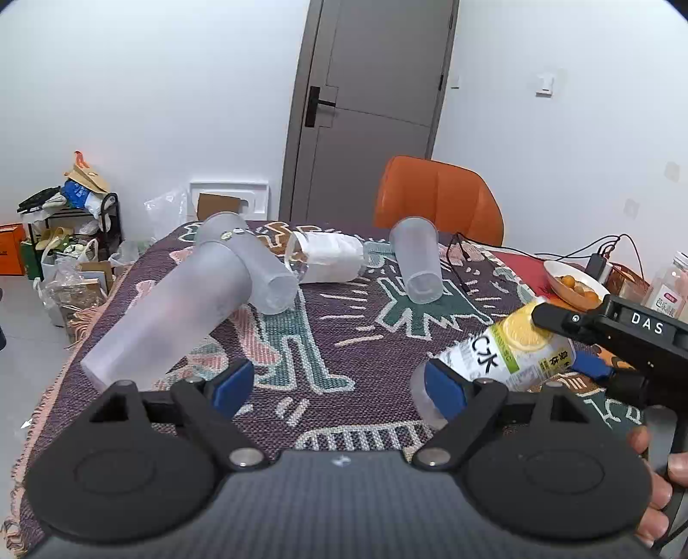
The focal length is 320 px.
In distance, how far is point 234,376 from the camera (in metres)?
0.117

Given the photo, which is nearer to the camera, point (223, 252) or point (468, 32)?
point (223, 252)

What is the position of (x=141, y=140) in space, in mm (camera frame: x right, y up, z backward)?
(-1083, 799, -1356)

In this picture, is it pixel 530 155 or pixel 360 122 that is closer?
pixel 530 155

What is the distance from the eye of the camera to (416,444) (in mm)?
240

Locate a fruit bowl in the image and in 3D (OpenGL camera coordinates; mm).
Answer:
(574, 283), at (517, 11, -573)

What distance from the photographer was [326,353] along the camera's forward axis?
0.322m

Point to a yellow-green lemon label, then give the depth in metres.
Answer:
[505,356], 0.193 metres

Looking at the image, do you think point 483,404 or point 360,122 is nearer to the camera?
point 483,404

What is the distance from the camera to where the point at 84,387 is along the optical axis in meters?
0.214

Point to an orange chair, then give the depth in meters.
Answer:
[437,198], 0.958 meters

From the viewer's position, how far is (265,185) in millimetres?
1665

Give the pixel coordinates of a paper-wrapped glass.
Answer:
(327, 257)

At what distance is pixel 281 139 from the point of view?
5.176 feet

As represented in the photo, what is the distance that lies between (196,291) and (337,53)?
1.660 metres

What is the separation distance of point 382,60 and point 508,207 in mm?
1055

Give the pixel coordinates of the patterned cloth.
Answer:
(344,344)

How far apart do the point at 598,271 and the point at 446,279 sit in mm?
475

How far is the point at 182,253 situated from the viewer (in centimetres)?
45.4

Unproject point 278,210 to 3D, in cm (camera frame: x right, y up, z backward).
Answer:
(-35.7, 44.3, -176.5)

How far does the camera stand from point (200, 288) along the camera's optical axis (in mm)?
278

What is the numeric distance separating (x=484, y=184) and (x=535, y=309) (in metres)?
0.936
